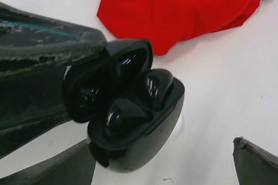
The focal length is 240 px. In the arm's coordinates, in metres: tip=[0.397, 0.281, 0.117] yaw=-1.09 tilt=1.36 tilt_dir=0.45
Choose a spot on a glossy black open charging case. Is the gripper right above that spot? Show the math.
Glossy black open charging case: pixel (131, 128)
Going straight down, the gripper lands at: (164, 142)
Gap right in the picture ≈ -0.020 m
Gap up in the picture ≈ -0.017 m (as if seen from straight overhead; perspective puts the point's pixel above the landing spot)
Picture right, in the arm's axes = (cos(yaw), sin(yaw)) = (cos(-1.09), sin(-1.09)) = (0.462, -0.887)
Picture up, in the arm's axes = (-sin(yaw), cos(yaw)) = (0.887, 0.462)
Move = gap right × picture right + gap up × picture up = -0.020 × (0.462, -0.887) + (-0.017) × (0.887, 0.462) = (-0.024, 0.010) m
New position = tip + move = (0.397, 0.281) + (-0.024, 0.010) = (0.373, 0.291) m
Length of the move = √((-0.024)² + 0.010²) = 0.026 m
Lined up (within 0.02 m)? 0.026 ≥ 0.02, so no
